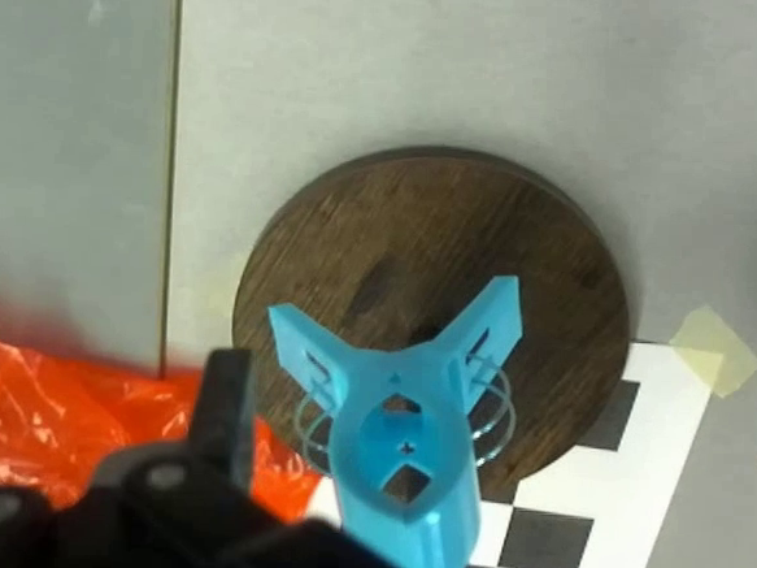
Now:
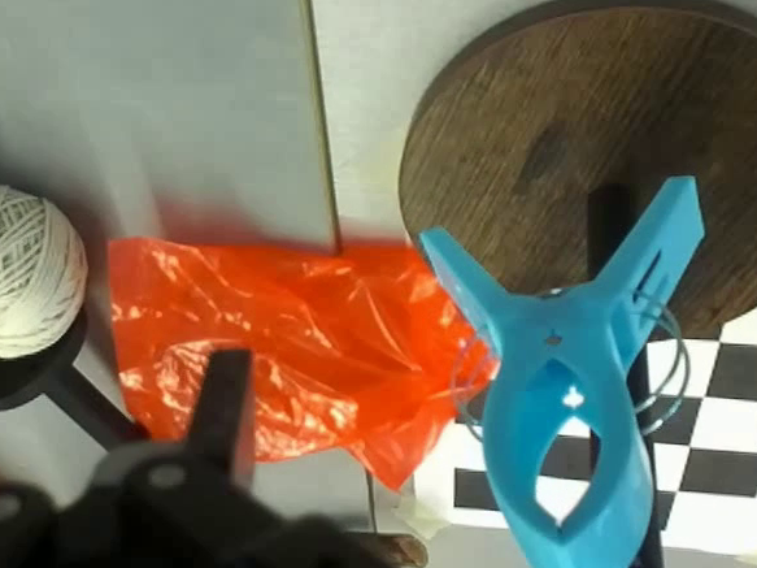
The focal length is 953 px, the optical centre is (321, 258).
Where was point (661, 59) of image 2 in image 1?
[479, 210]
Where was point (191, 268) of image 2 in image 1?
[8, 371]
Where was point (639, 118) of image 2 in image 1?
[457, 264]
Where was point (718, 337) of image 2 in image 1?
[512, 498]
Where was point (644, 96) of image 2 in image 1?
[463, 243]
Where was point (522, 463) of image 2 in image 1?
[356, 475]
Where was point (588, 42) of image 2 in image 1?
[419, 186]
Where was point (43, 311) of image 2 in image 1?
out of view
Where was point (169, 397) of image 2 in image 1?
out of view
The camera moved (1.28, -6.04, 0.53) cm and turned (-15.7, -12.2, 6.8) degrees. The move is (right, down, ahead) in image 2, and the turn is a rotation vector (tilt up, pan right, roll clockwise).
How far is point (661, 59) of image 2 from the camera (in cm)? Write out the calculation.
Same point in image 1: (479, 210)
Lens distortion: small
Corrected for the turn = (479, 210) rotated by (15.7, 12.2, -6.8) degrees = (691, -109)
Parallax in y = -109 − 59 = -168 px
Pixels from centre = -109 − 258 = -367 px
Depth = (focal length × move down − pixels from centre × move ahead) ÷ parallax = (953 × (-6.04) − (-367) × 0.53) ÷ (-168) = (-5756.12 − (-194.51)) ÷ (-168) = -5561.61 ÷ (-168) = 33.1 cm
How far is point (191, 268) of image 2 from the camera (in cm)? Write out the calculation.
Same point in image 1: (8, 371)
Lens distortion: small
Corrected for the turn = (8, 371) rotated by (15.7, 12.2, -6.8) degrees = (221, 132)
Parallax in y = 132 − 268 = -136 px
Pixels from centre = 132 − 258 = -126 px
Depth = (focal length × move down − pixels from centre × move ahead) ÷ parallax = (953 × (-6.04) − (-126) × 0.53) ÷ (-136) = (-5756.12 − (-66.78)) ÷ (-136) = -5689.34 ÷ (-136) = 41.8 cm
